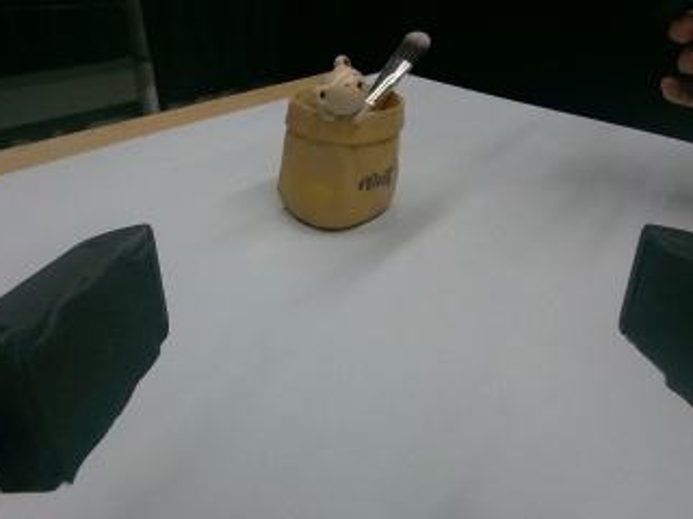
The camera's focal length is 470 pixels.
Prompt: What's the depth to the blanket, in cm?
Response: I don't see any blanket in this image.

Prompt: Give the pixel coordinates of a small tan sack-shaped pot.
Response: (338, 158)

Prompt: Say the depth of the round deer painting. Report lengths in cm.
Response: I can't tell, because I don't see any round deer painting.

